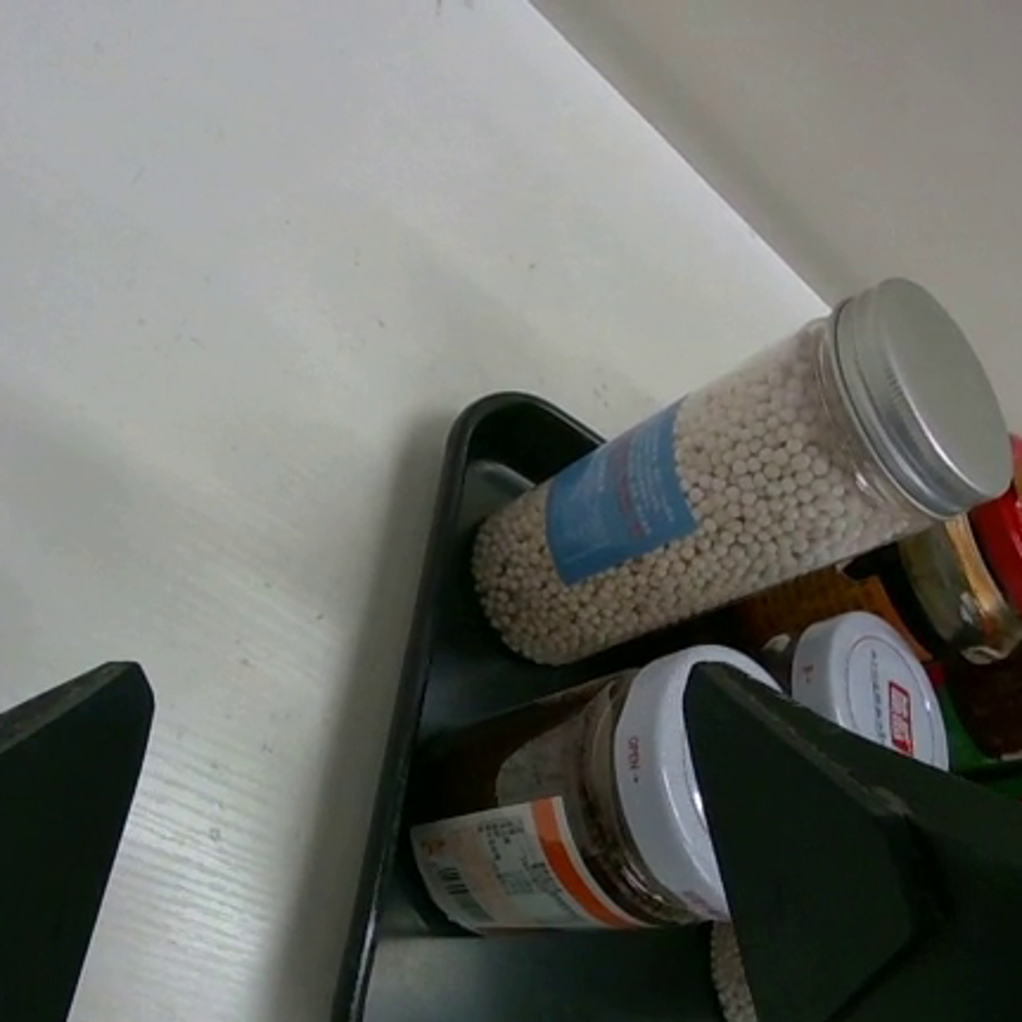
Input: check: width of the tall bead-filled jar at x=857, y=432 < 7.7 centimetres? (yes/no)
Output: Yes
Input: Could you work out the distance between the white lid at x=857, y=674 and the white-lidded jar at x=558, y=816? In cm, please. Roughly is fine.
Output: 10
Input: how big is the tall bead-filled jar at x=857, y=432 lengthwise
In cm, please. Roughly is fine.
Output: 15
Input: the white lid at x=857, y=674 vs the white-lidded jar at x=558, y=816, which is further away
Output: white lid
